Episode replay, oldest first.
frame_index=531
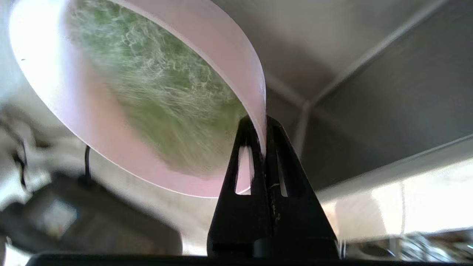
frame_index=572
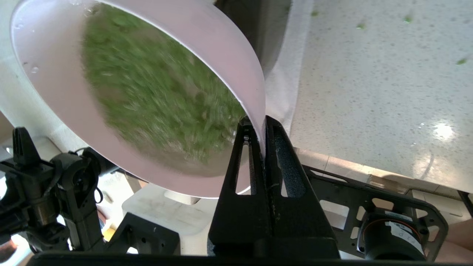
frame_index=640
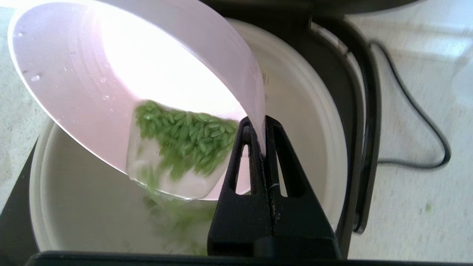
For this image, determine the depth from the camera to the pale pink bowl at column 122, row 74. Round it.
0.16m
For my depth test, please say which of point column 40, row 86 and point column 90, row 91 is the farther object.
Point column 90, row 91
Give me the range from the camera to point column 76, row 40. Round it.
0.14m
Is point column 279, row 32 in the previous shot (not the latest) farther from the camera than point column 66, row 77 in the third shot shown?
Yes
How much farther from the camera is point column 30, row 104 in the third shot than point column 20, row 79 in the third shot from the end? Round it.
0.10m
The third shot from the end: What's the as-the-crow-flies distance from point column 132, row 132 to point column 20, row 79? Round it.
0.29m
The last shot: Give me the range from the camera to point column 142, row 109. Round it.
0.18m
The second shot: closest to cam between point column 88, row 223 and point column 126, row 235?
Point column 126, row 235
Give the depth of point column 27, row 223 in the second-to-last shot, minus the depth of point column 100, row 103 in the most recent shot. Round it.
0.31m
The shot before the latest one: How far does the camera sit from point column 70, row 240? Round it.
0.58m
